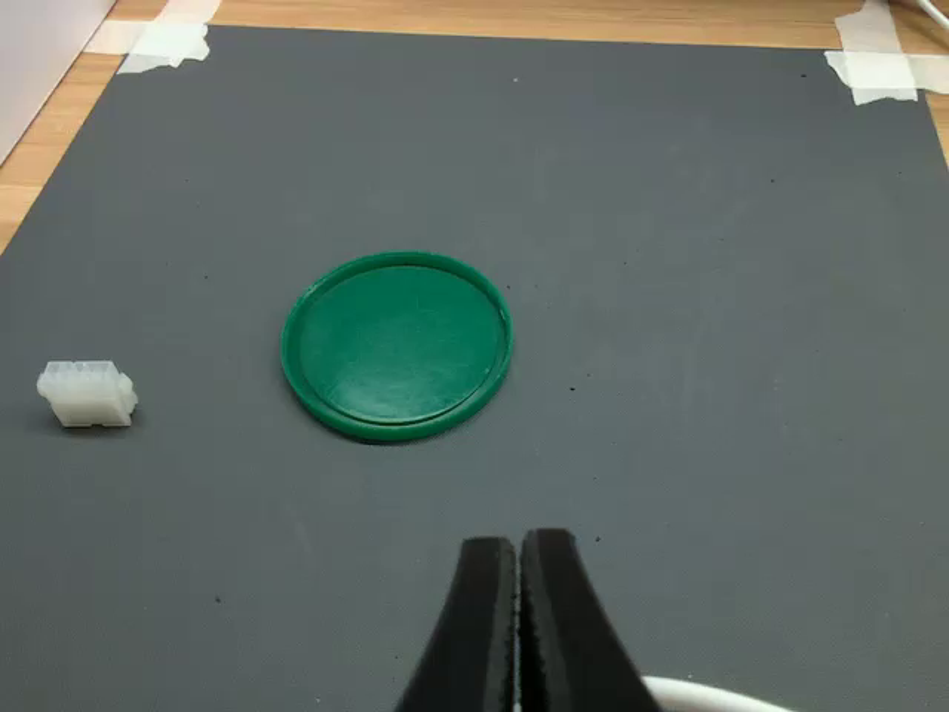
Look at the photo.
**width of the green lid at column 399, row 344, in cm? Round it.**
8 centimetres or so.

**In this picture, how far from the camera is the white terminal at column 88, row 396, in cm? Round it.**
I'd say 31 centimetres.

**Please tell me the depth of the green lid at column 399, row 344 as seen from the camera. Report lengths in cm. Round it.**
33 centimetres.

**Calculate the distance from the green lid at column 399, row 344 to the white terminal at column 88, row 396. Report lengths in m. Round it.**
Just about 0.11 metres.

